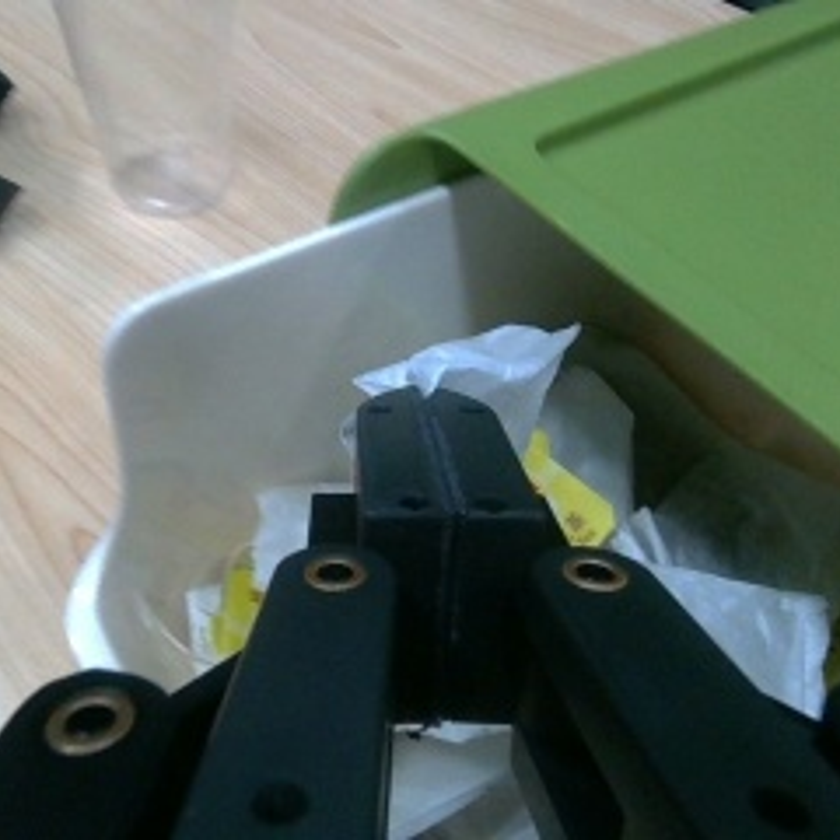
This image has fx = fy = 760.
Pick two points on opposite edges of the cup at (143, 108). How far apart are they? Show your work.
True size ≈ 5.1 cm
Endpoints: (89, 108), (232, 108)
Size in the image = 232 - 89 = 143 px
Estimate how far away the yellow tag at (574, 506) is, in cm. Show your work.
True size ≈ 2.2 cm
Endpoints: (525, 454), (604, 538)
Size in the image = √((604 - 525)² + (538 - 454)²) = 115 px
Distance = focal length × true size / size in the image = 760 × 2.2 / 115 = 14.5 cm
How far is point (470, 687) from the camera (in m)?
0.083
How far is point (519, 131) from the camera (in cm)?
12.1
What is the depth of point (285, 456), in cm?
15.5
